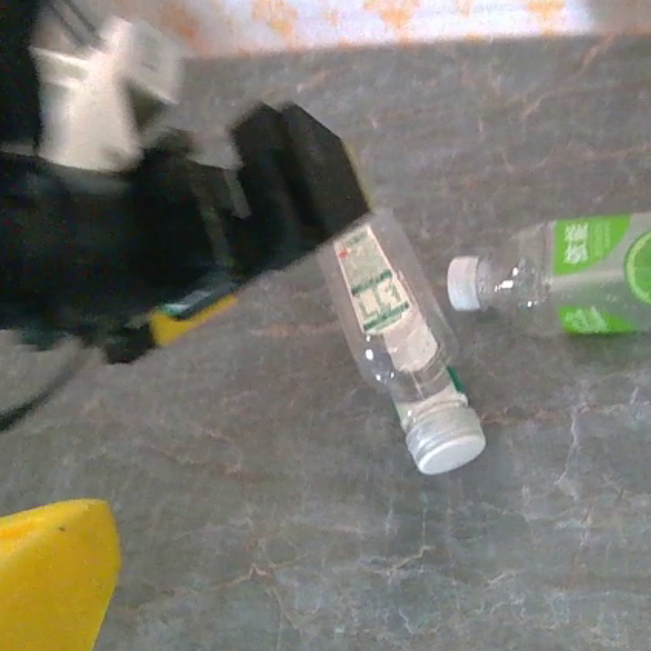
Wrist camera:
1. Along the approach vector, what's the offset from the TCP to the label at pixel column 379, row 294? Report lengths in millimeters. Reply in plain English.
Still 247mm.
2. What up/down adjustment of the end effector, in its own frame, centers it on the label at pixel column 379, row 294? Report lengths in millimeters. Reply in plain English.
Move 77mm down.
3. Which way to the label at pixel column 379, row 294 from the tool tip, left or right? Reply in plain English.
left
